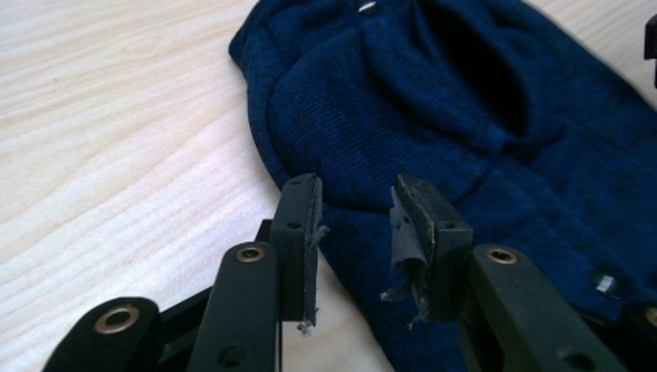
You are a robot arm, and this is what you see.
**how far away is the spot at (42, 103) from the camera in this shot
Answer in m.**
Around 0.157 m.

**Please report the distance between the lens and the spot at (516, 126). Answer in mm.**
167 mm or so.

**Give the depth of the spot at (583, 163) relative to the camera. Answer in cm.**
16.8 cm.

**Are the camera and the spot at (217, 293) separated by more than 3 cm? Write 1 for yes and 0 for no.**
1

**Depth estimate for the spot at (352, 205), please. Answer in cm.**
The depth is 11.8 cm.

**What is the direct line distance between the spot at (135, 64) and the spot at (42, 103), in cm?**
roughly 4.5 cm

